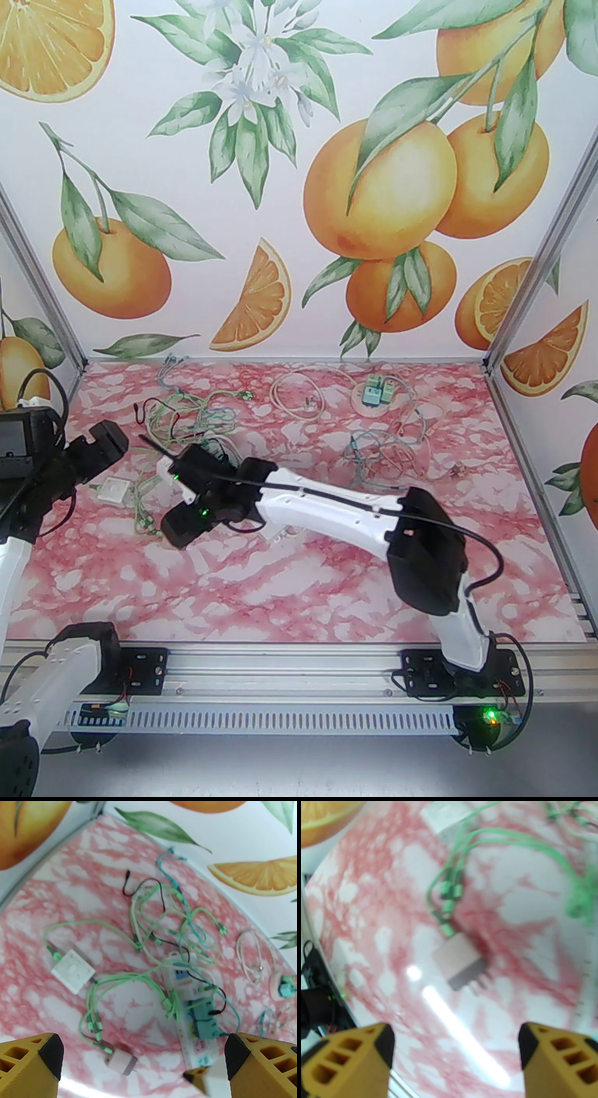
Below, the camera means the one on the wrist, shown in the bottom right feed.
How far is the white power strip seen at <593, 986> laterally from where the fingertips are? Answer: For the fingers to line up with the white power strip seen at <593, 986>, the hand should shift 12.8 cm right.
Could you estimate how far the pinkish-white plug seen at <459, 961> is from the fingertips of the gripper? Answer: The Euclidean distance from the gripper fingertips to the pinkish-white plug seen at <459, 961> is 9.7 cm.
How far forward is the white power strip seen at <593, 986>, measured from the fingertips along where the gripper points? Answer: The along-axis distance from the fingertips to the white power strip seen at <593, 986> works out to 5.0 cm.
